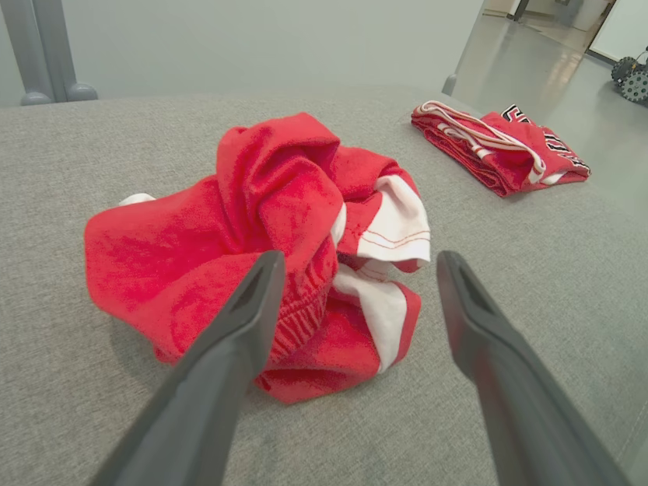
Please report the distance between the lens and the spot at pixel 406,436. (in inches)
7.3

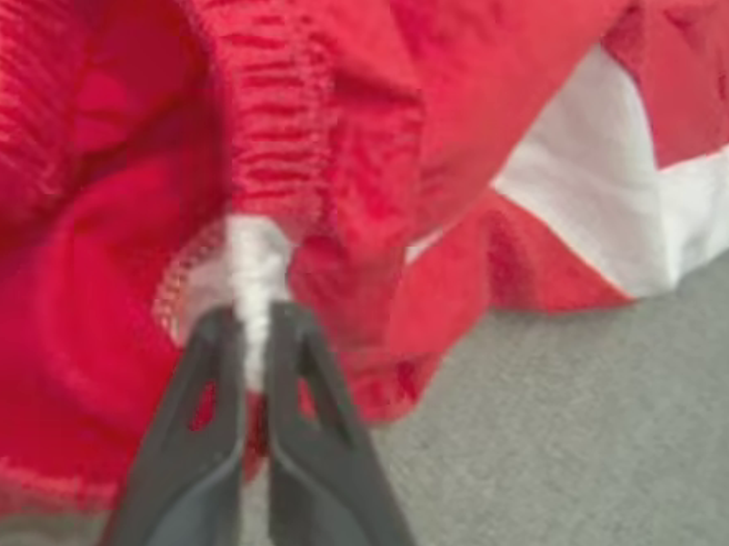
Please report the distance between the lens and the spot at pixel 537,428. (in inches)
7.9

